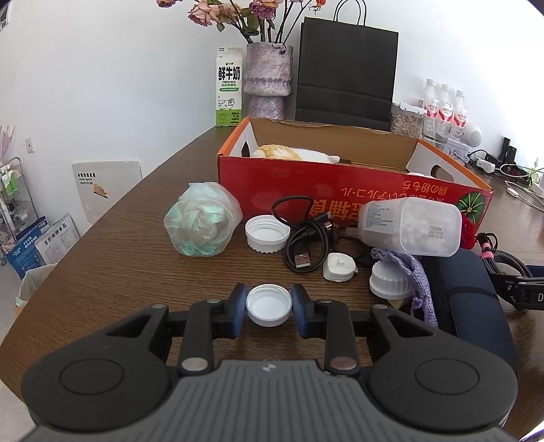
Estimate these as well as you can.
For the vase at pixel (269, 78) versus the purple pouch at pixel (415, 272), the deeper object is the vase.
Ranking the black paper bag at pixel (347, 68) and the white lid at pixel (267, 233) by depth, the farther comes out as the black paper bag.
Edge to edge, the white lid at pixel (267, 233) spans 4.0 cm.
Checking the red cardboard box at pixel (340, 190) against the small white bottle cap at pixel (269, 304), the one with less depth is the small white bottle cap.
Looking through the camera, the milk carton at pixel (230, 90) is about 63.2 cm away.
